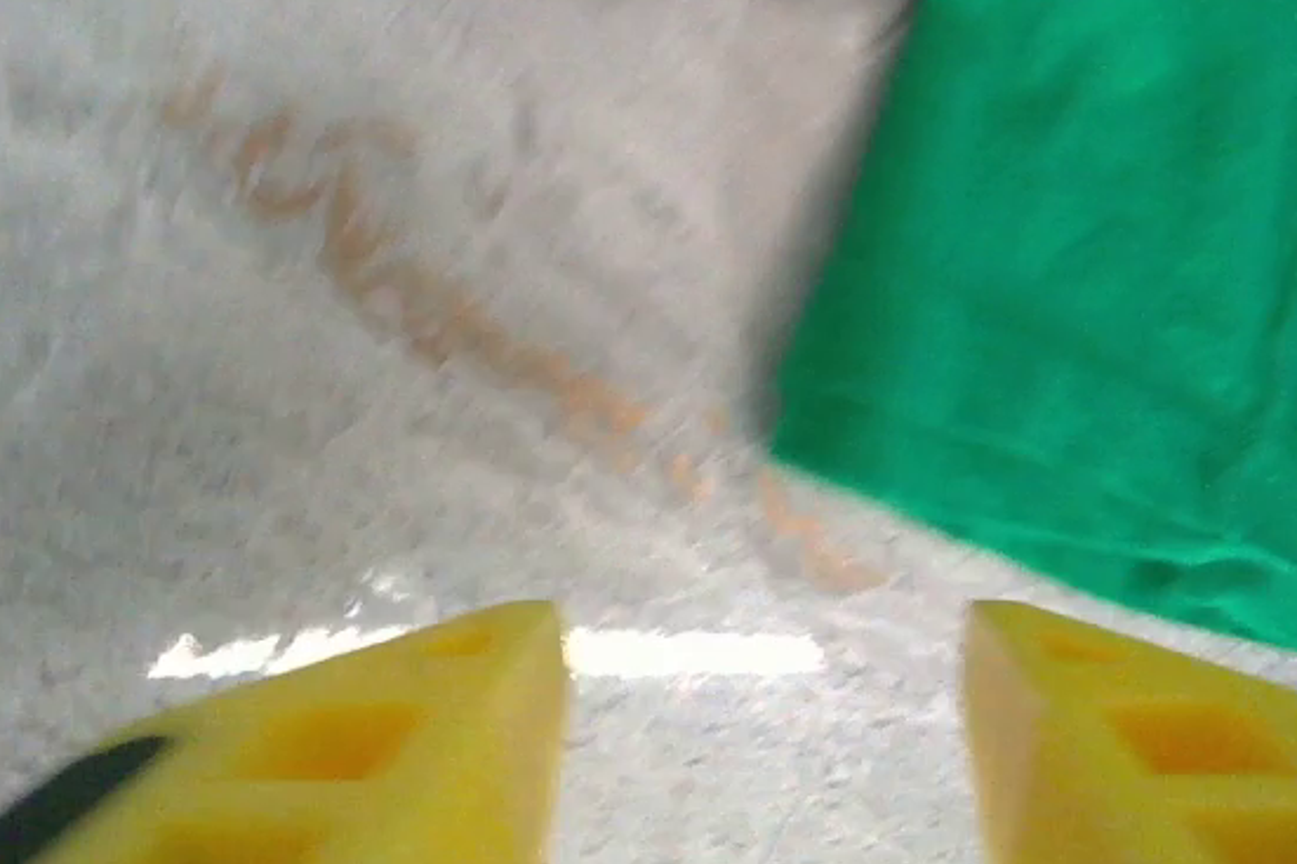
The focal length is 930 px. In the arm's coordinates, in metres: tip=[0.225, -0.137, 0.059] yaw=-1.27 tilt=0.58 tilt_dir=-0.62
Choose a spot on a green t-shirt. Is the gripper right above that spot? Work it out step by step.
Green t-shirt: pixel (1187, 210)
Where the gripper would land: (615, 515)
Offset right in the image ≈ 0.103 m
Offset up in the image ≈ 0.044 m
Image right, in the arm's axes = (cos(yaw), sin(yaw)) = (cos(-1.27), sin(-1.27)) = (0.296, -0.955)
Image up, in the arm's axes = (-sin(yaw), cos(yaw)) = (0.955, 0.296)
Move = offset right × image right + offset up × image up = 0.103 × (0.296, -0.955) + 0.044 × (0.955, 0.296) = (0.073, -0.085) m
Target = tip + move = (0.225, -0.137) + (0.073, -0.085) = (0.298, -0.222) m
Distance to move = √(0.073² + (-0.085)²) = 0.112 m
Lined up (within 0.02 m)? 0.112 ≥ 0.02, so no
